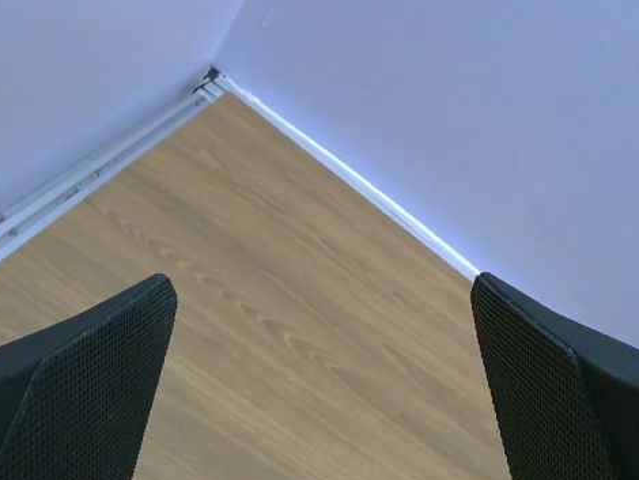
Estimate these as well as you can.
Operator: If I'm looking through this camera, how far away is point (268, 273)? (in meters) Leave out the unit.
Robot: 0.615
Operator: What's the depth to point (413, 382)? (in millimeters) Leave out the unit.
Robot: 640
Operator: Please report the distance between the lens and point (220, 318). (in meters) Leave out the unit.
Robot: 0.545
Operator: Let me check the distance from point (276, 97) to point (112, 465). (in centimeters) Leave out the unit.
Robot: 73.1
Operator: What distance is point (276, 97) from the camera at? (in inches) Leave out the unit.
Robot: 31.3
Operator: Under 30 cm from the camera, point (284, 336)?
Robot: no
